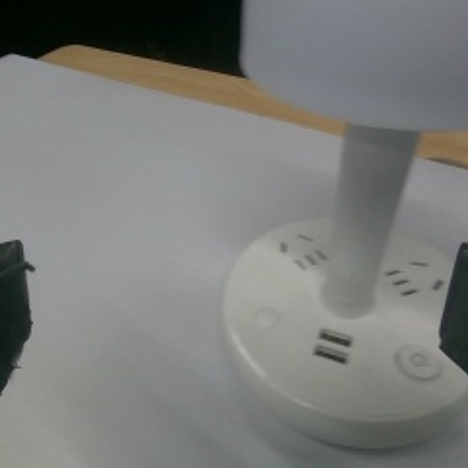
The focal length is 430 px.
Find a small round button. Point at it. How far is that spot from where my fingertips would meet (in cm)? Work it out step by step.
Where the fingertips would meet: at (224, 258), depth ≈ 11.2 cm
Small round button: at (420, 365), depth ≈ 16.8 cm
Ahead = object depth - fingertip depth = 16.8 - 11.2 = 5.6 cm
Right of the fingertips ≈ 8.3 cm
Down from the fingertips ≈ 4.6 cm
Straight-line distance = √(ahead² + right² + down²) = √(5.6² + 8.3² + 4.6²) = 11.0 cm
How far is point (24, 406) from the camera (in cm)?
20.7
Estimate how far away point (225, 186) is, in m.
0.314
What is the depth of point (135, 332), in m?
0.231
